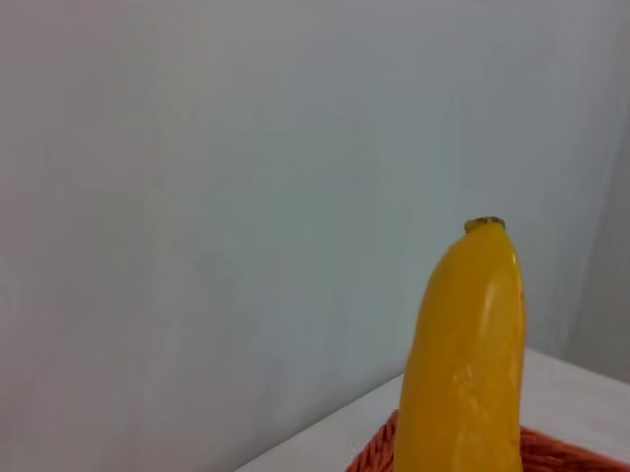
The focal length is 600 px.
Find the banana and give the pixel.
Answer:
(463, 365)

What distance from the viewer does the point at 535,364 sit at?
68.8cm
